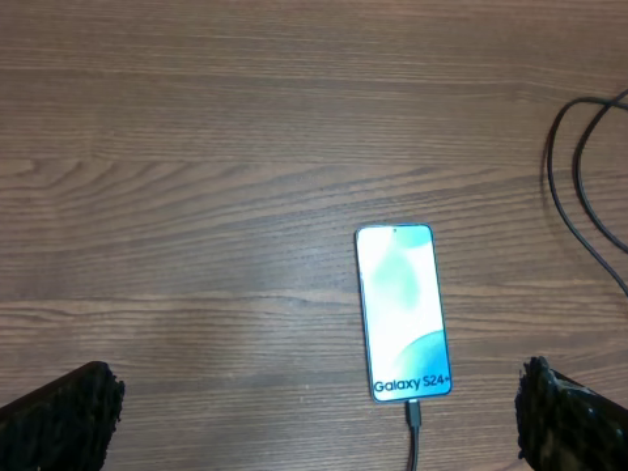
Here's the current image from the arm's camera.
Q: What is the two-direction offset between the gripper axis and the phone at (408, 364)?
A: Right 7.6 centimetres; down 19.8 centimetres.
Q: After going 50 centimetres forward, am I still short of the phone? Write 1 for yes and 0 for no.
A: 0
